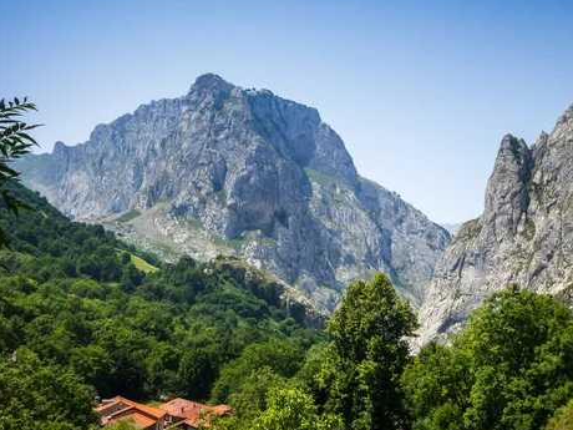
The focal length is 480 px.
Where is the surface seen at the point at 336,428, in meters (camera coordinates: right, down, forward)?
(3.34, 13.99, 31.30)

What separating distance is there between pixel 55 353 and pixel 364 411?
6015 centimetres

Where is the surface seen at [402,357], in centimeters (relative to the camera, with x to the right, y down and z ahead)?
(929, 1131, 3772)

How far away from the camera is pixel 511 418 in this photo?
104ft

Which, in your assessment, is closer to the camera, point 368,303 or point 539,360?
point 539,360

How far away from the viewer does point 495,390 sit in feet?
110

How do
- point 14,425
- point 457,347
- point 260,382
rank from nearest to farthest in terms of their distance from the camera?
point 14,425 → point 457,347 → point 260,382

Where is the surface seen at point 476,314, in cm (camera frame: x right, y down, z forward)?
(1589, 833, 3933)

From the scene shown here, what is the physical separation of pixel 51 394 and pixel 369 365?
3546 centimetres

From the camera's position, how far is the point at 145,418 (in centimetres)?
6616

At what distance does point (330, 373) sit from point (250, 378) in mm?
28491

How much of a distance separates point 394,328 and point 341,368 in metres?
5.41

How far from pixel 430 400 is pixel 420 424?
3.65 metres

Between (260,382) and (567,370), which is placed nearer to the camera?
(567,370)

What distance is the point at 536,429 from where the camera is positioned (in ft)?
103

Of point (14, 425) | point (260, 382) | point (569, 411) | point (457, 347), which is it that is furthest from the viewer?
point (260, 382)

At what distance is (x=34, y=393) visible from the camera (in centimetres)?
4718

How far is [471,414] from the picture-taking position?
34.6 meters

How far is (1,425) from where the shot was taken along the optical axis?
98.4 ft

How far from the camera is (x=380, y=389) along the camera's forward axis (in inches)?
1428

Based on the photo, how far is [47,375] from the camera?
2091 inches

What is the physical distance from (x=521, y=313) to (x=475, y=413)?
26.6 ft

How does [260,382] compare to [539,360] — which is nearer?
[539,360]
